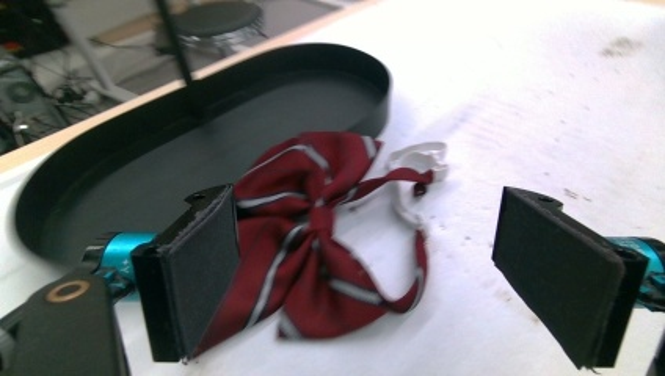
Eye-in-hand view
**Question:** depth from camera for the point at <74, 238>
[millimetres] Leave out the unit.
**Answer:** 231

**Question:** Range to the tray at <71, 196> in millimetres? Leave out the unit.
**Answer:** 258

**Question:** Which has the lower depth value, the point at <634, 351> or the point at <145, 229>?
**Answer:** point at <634, 351>

**Question:** Is it the case that the point at <593, 148> is closer to the camera than the point at <341, 325>? Yes or no?
**Answer:** no

